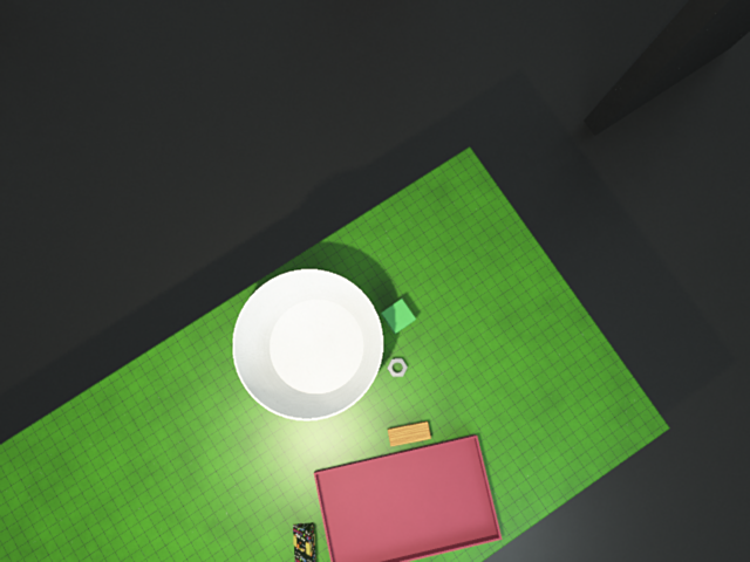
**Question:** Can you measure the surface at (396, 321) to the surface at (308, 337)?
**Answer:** 6.8 in.

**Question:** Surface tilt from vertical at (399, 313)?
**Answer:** 90°.

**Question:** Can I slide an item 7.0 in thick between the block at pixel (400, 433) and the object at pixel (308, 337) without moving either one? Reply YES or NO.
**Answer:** NO.

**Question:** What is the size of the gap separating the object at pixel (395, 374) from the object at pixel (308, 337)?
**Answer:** 1.8 in.

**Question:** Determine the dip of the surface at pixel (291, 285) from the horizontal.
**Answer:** 78°.

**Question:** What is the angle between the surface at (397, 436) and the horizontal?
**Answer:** 0°.

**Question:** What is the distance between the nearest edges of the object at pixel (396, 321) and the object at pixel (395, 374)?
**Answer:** 1.8 in.

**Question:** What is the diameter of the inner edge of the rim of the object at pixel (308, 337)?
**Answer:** 9.5 in.

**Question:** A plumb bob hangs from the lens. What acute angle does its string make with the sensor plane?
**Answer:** 82°.

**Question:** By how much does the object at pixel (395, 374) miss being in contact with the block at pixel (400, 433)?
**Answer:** 3.5 in.

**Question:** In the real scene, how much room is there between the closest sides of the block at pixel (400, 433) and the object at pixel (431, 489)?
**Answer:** 0.5 in.

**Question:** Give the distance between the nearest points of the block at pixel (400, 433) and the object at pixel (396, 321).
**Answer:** 6.6 in.

